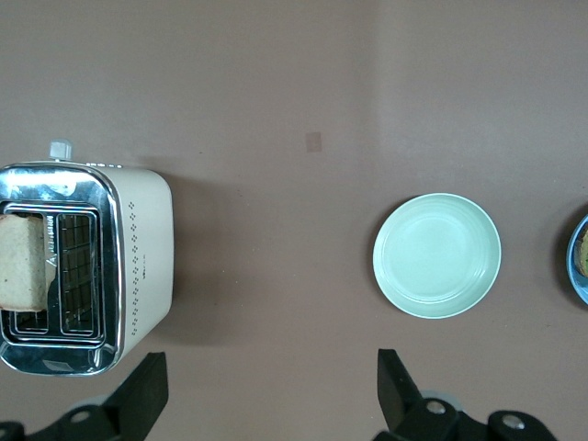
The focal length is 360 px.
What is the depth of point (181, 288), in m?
0.59
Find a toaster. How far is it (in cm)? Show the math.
Position in the image: (107, 215)
Opposite edges: (86, 163), (86, 375)
Span in pixels = 375 − 163 = 212 px
Physical span ≈ 24.5 cm
Distance = focal length × physical span / span in pixels = 360 × 24.5 / 212 = 41.6 cm
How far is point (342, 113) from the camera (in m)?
0.55
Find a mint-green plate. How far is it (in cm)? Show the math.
Position in the image: (437, 243)
Opposite edges: (373, 255), (500, 255)
Span in pixels = 500 − 373 = 127 px
Physical span ≈ 19.8 cm
Distance = focal length × physical span / span in pixels = 360 × 19.8 / 127 = 56.1 cm
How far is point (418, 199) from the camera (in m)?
0.54
